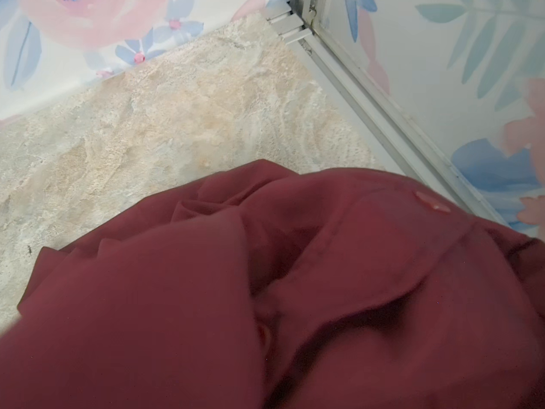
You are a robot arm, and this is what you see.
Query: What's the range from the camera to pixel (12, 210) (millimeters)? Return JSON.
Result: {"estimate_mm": 227}
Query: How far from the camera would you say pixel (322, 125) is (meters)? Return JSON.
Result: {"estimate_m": 0.279}
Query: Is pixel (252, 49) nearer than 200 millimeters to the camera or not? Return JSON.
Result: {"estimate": false}
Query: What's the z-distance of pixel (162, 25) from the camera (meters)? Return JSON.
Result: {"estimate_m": 0.311}
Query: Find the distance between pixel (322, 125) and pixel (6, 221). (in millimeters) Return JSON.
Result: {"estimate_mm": 312}
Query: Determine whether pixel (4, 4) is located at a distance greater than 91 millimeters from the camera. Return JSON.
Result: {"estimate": true}
